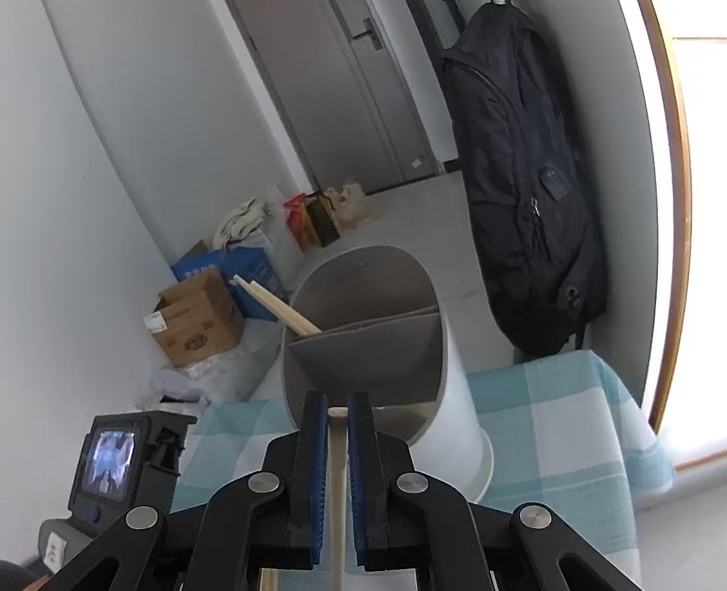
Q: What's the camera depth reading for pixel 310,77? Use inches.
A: 87.1
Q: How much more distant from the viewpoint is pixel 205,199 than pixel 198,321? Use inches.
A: 20.1
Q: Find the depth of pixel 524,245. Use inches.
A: 17.0
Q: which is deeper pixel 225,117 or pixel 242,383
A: pixel 225,117
